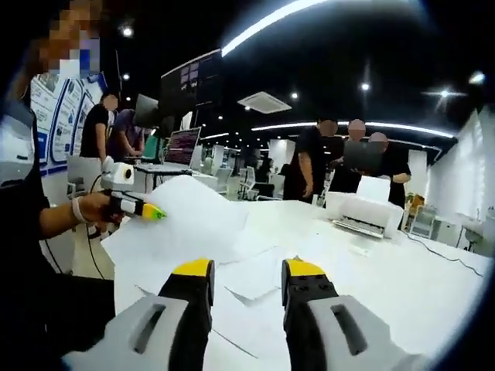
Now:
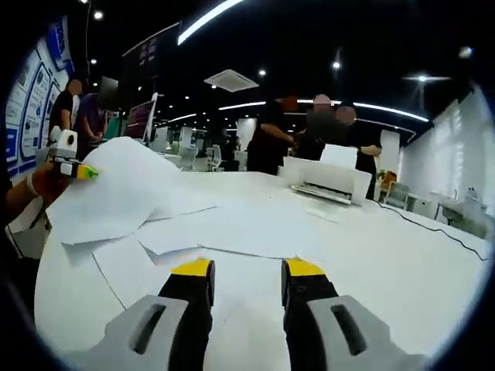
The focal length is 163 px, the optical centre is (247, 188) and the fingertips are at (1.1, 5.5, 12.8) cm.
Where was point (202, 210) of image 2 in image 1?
[265, 251]
